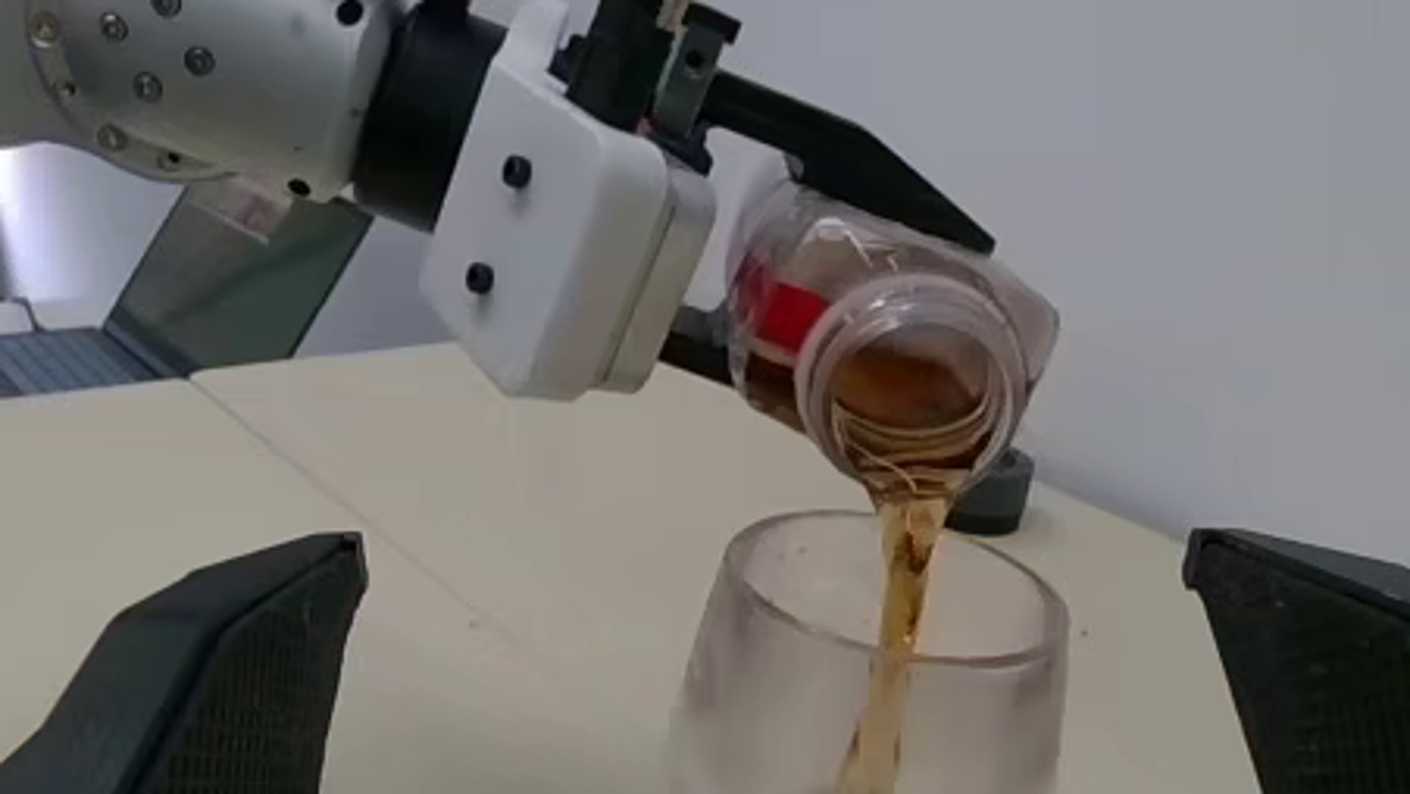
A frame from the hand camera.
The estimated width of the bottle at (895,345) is 5.5 centimeters.
